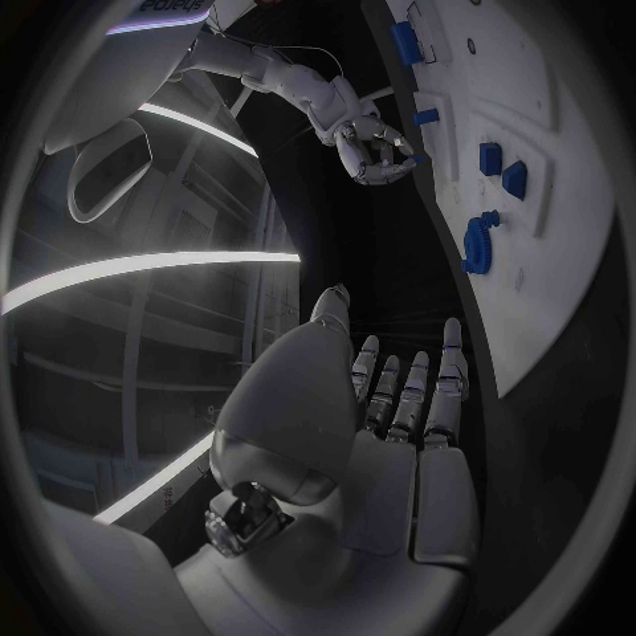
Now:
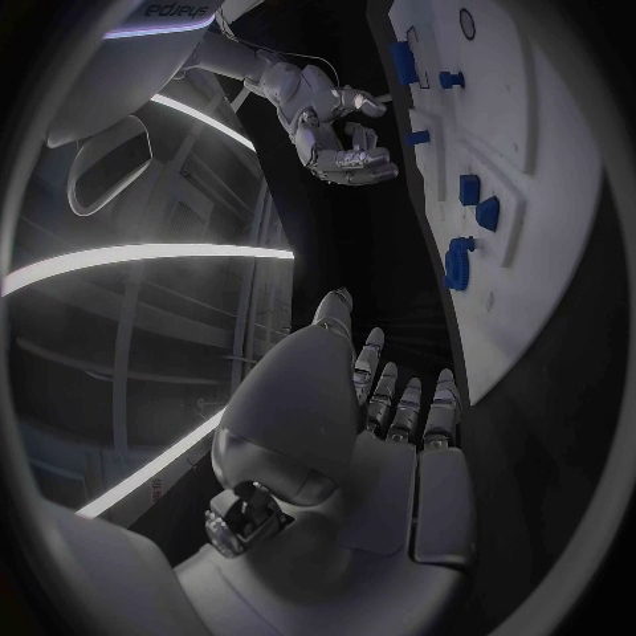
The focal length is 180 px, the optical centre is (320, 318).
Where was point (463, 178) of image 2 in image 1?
[483, 146]
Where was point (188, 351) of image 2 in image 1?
[197, 359]
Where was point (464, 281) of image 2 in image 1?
[487, 262]
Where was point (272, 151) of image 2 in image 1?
[272, 154]
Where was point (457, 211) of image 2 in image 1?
[474, 189]
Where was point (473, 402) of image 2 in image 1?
[502, 393]
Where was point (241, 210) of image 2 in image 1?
[245, 215]
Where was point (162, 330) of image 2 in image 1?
[170, 339]
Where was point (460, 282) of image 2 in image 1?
[482, 264]
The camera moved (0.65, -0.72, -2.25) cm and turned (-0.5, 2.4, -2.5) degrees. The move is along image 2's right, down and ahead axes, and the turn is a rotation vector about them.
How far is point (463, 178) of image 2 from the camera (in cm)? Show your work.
In image 1: (483, 146)
Lens distortion: too large to triangulate
Estimated depth ≈ 10.5 cm
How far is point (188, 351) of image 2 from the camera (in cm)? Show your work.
In image 1: (197, 359)
Lens distortion: too large to triangulate
Estimated depth ≈ 197.2 cm
